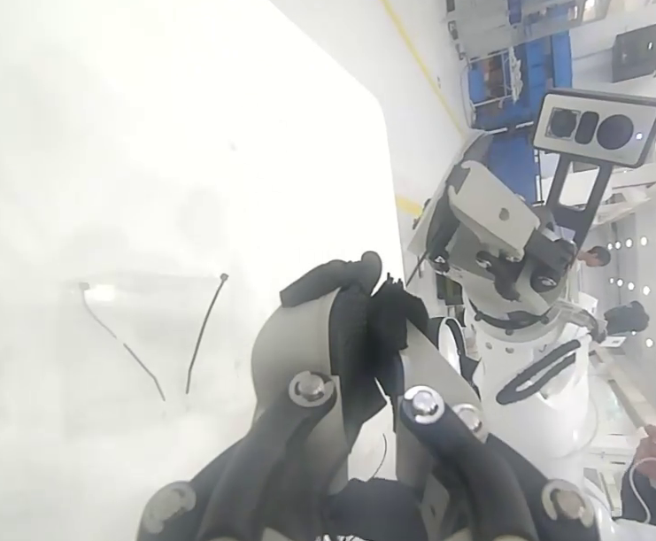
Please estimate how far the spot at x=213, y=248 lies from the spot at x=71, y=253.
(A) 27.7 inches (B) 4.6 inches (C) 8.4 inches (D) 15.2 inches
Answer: (B)
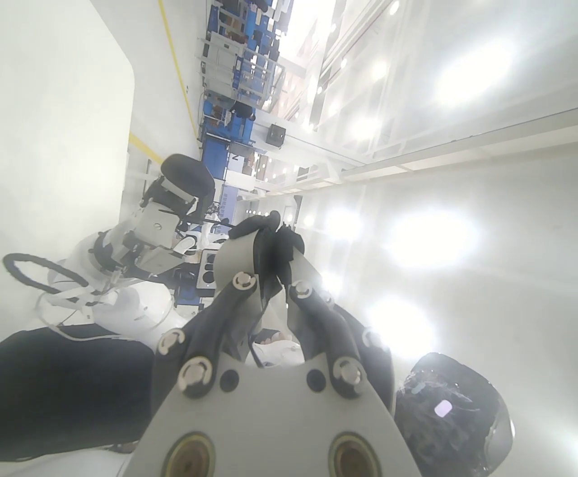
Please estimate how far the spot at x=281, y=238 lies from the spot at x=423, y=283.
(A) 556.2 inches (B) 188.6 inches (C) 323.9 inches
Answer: (B)
